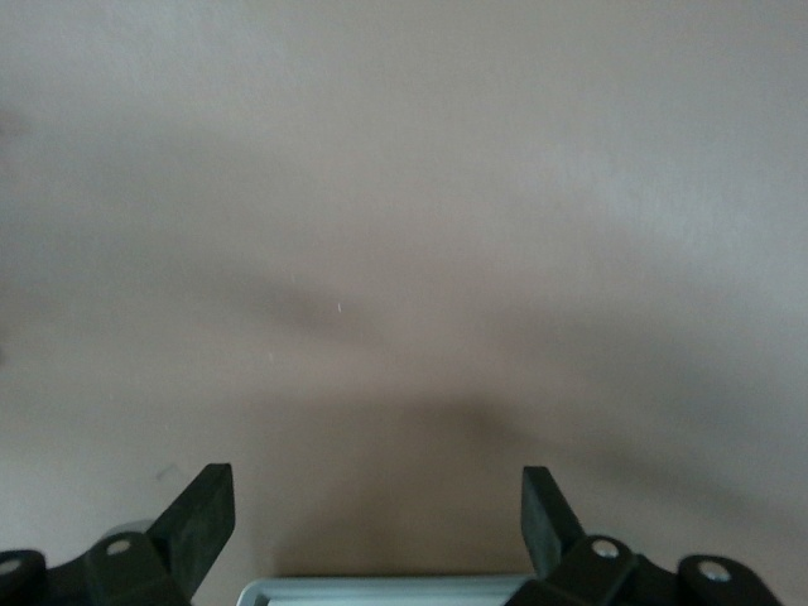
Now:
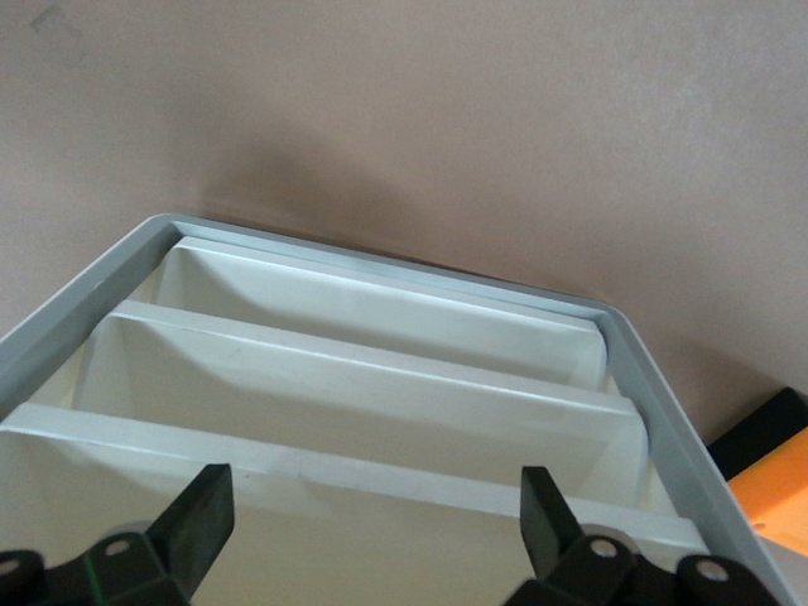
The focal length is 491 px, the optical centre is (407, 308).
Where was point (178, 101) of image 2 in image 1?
[258, 504]
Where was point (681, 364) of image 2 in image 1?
out of view
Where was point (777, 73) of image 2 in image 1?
[654, 413]
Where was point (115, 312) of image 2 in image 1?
out of view
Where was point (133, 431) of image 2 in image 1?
out of view
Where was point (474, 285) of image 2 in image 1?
[494, 588]
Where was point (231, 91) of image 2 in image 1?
[294, 491]
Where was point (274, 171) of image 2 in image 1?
[330, 533]
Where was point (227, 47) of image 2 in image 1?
[290, 467]
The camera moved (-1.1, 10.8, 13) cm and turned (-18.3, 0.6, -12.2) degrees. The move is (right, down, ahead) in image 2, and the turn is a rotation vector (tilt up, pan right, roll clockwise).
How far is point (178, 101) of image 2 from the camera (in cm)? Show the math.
Match in image 1: (258, 504)
Lens distortion: small
Without the rotation = (258, 504) rotated by (18.3, -0.6, 12.2) degrees = (242, 306)
Shift in y = 306 - 101 = 205 px
Pixels from centre = 306 - 308 = -2 px
Depth = (focal length × move down - pixels from centre × move ahead) / shift = (491 × 10.8 - (-2) × 13) / 205 = (5302.8 - (-26)) / 205 = 5328.8 / 205 = 26.0 cm
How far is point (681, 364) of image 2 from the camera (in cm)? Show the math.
Match in image 1: out of view, so can't triangulate
Depth ≈ 32.4 cm
